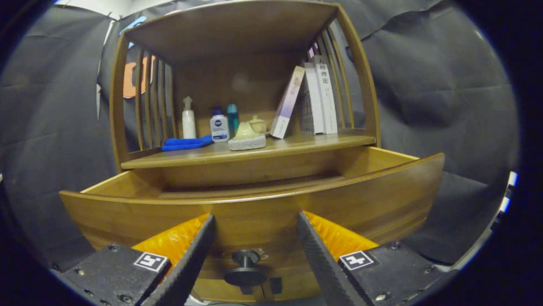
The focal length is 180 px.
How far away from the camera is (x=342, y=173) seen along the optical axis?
42.4 cm

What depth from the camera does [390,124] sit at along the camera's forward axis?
2.520 feet

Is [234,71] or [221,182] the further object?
[234,71]

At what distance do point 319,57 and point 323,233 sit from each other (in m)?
0.512

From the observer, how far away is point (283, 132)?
0.474 m

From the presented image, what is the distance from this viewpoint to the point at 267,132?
0.572 meters

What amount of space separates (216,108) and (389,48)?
2.826ft

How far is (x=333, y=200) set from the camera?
150 millimetres

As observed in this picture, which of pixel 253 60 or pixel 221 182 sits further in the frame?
pixel 253 60

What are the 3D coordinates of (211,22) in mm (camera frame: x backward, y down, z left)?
(-312, -377, 143)

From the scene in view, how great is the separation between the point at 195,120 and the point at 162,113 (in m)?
0.133

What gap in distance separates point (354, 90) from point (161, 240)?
1.102 m

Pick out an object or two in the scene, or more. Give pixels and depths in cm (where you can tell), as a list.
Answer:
- pale green lidded pot (258, 125): 54.5 cm
- wooden cabinet (240, 108): 60.7 cm
- blue cloth (186, 143): 47.4 cm
- white pump bottle (187, 119): 54.8 cm
- dark cap (218, 112): 56.5 cm
- dark round drawer knob (245, 267)

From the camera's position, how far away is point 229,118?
0.580 m

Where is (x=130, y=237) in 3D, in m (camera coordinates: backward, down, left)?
(-0.135, 0.119, 0.162)

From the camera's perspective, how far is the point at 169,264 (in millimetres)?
62

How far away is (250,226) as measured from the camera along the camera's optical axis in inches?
5.71

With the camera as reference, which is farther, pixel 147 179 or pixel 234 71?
pixel 234 71
